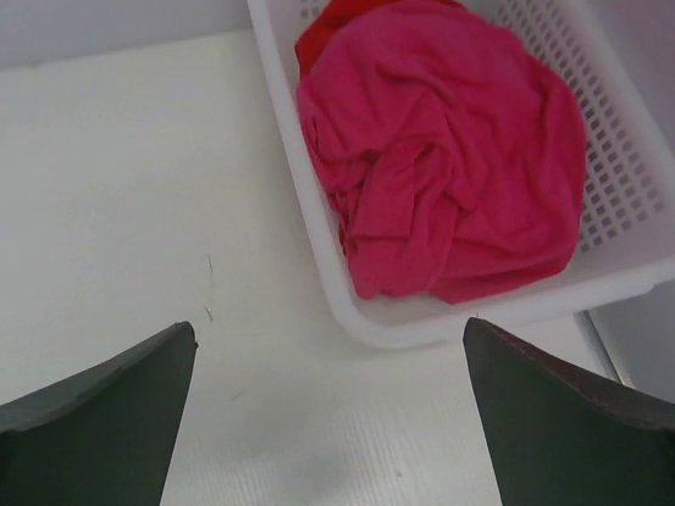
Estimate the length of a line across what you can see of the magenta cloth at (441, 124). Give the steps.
Real span ≈ 24.0 cm
Opposite edges: (400, 1), (498, 291)
Apparent span = √((498 - 400)² + (291 - 1)²) = 306 px
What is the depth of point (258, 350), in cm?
37.0
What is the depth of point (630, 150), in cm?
35.2
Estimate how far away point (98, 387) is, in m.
0.093
